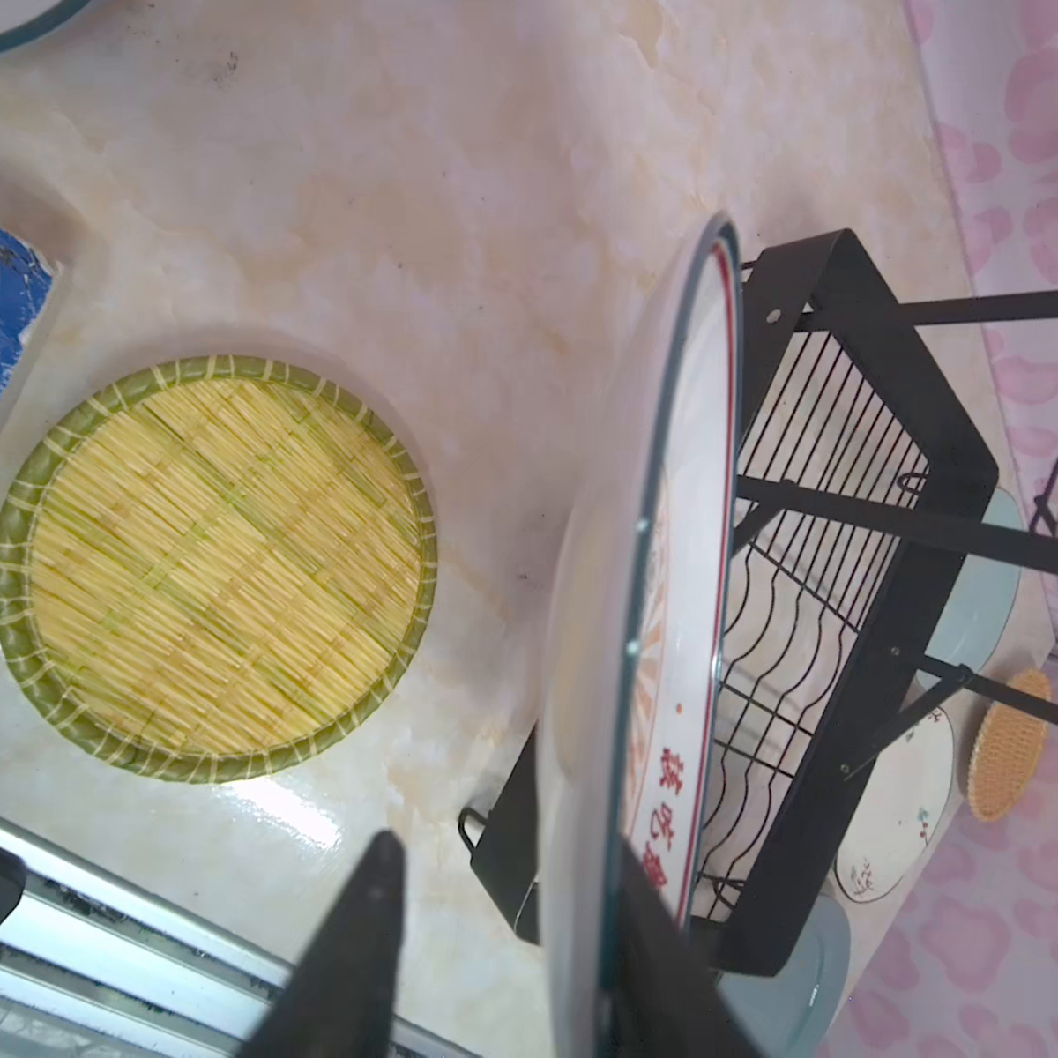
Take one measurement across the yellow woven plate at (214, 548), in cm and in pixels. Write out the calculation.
Real size ≈ 17.6 cm
Edges: (173, 363), (255, 774)
Size in the image = √((255 − 173)² + (774 − 363)²) = 419 px
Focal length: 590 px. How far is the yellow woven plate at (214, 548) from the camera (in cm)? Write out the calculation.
Depth = focal length × real size / size in the image = 590 × 17.6 / 419 = 24.8 cm
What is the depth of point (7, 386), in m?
0.21
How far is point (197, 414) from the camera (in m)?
0.25
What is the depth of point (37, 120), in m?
0.22
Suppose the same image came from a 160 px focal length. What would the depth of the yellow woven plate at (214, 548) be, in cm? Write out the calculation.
Depth = focal length × real size / size in the image = 160 × 17.6 / 419 = 6.7 cm
